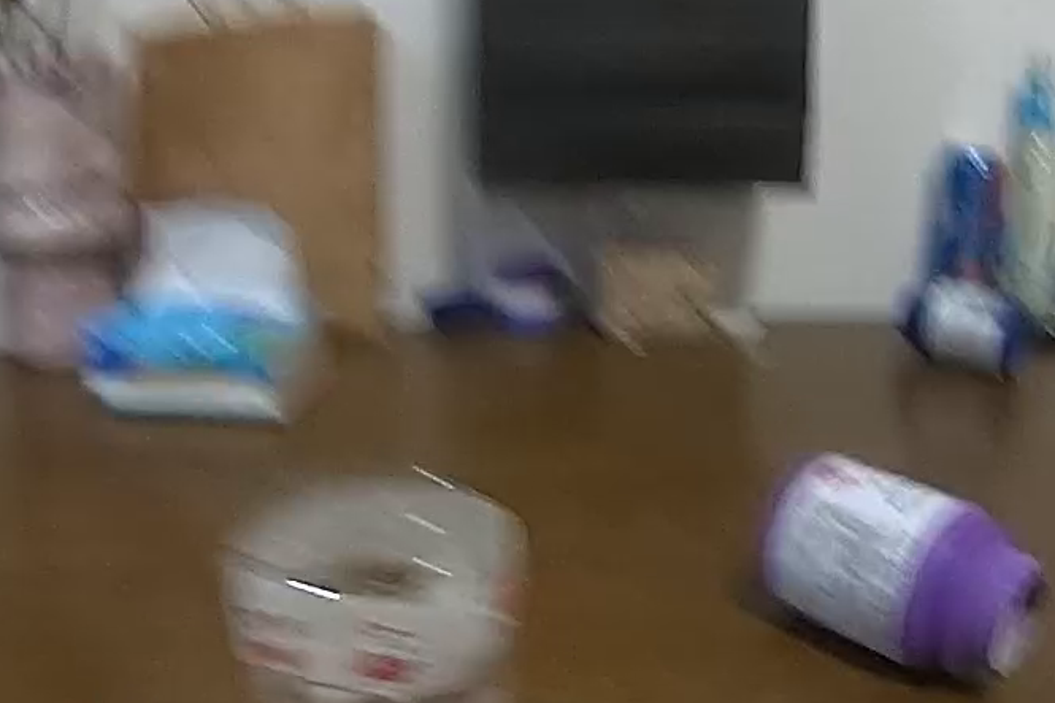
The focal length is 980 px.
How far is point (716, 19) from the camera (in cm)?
66.0
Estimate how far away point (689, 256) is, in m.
0.76
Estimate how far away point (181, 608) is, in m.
0.36
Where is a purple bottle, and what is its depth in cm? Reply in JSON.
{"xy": [886, 560], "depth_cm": 32.6}
